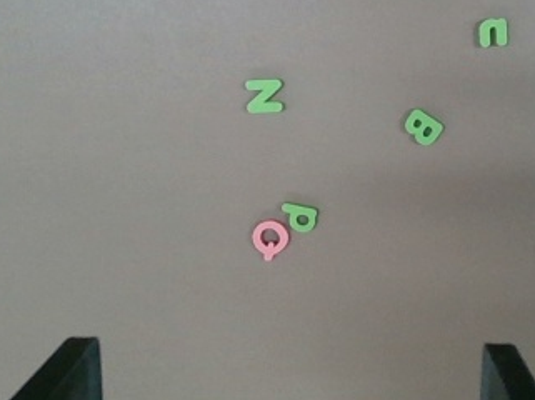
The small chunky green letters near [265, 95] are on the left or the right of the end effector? left
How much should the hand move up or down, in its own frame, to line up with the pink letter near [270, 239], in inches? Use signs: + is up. -3.0
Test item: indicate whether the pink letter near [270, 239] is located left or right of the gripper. left
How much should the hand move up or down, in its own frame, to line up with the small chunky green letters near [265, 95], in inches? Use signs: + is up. 2.2
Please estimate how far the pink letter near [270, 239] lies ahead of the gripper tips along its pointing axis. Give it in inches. 17.0
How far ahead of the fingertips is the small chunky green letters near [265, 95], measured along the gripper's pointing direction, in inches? 16.7
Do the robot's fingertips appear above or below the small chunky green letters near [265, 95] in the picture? below
